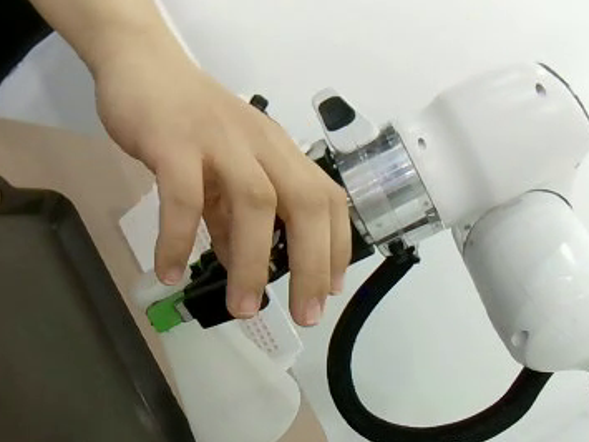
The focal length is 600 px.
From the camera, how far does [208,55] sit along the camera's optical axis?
165.4 centimetres

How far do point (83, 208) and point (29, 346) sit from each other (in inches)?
9.88

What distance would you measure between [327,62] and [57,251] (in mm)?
1134

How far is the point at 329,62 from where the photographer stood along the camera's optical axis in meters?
1.58

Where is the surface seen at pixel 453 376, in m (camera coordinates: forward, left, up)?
(1.592, -0.447, -0.420)

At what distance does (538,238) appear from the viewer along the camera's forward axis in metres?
0.37

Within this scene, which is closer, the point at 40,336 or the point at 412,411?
the point at 40,336

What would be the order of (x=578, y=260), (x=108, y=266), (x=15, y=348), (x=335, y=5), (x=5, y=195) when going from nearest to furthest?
(x=578, y=260), (x=15, y=348), (x=5, y=195), (x=108, y=266), (x=335, y=5)

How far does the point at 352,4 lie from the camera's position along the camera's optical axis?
155.7cm

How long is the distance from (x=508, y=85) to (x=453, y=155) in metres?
0.06

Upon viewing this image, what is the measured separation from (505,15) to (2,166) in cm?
132.4

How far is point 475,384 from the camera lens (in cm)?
157.9

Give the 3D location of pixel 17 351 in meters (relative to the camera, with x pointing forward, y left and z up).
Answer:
(0.471, 0.238, -0.108)

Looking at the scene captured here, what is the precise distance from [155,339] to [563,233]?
1.572 feet

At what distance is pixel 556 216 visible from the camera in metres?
0.38

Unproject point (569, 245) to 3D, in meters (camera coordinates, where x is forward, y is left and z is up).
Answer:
(0.368, -0.181, -0.012)

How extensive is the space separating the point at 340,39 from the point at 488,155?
1275 mm

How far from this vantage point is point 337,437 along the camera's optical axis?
1683mm

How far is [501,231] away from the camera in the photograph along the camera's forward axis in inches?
15.33

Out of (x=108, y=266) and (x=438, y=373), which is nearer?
(x=108, y=266)

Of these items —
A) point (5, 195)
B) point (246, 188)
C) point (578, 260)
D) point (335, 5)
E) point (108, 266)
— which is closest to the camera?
point (246, 188)

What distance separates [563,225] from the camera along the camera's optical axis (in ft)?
1.23

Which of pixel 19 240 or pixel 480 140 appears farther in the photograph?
pixel 19 240
